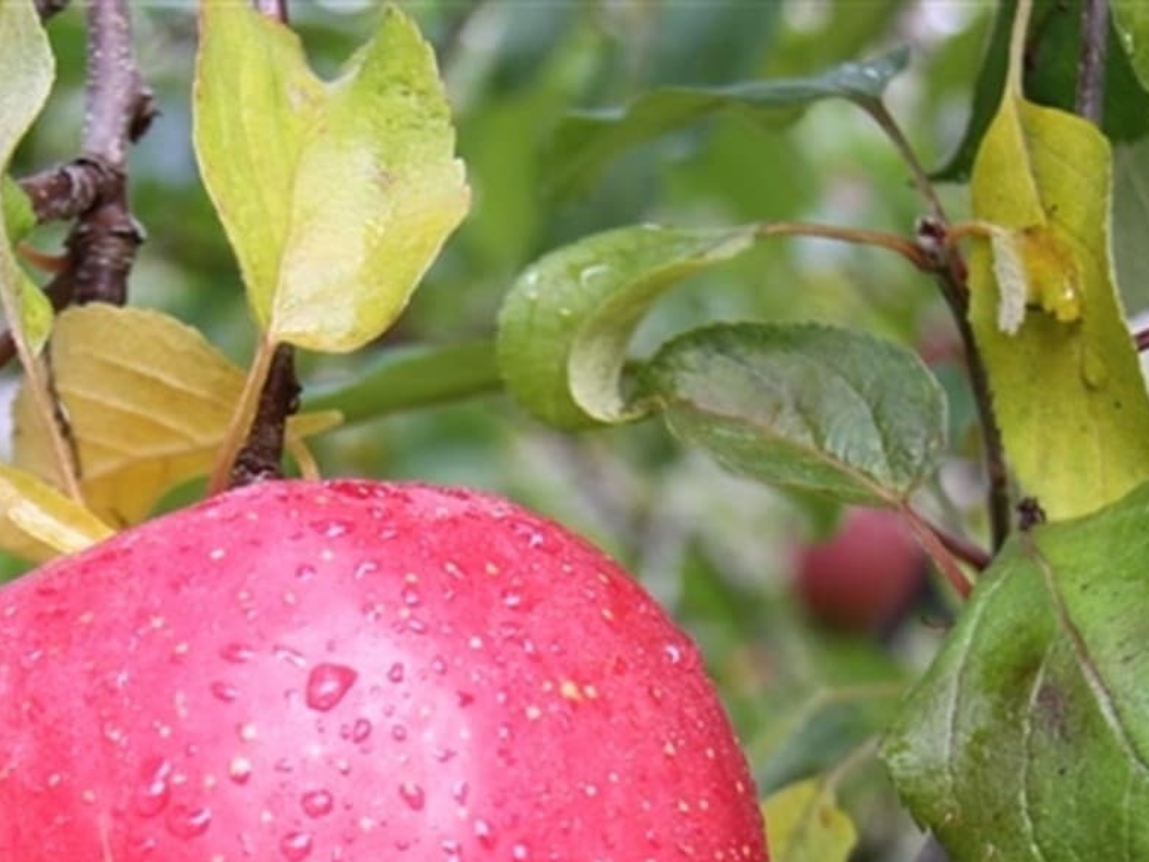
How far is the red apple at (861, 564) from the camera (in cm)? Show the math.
Endpoints: (793, 572), (929, 572)
True size: about 5.6 cm
Size in the image = 929 - 793 = 136 px
Focal length: about 6290 px
Depth = focal length * true size / size in the image = 6290 * 5.6 / 136 = 259.0 cm
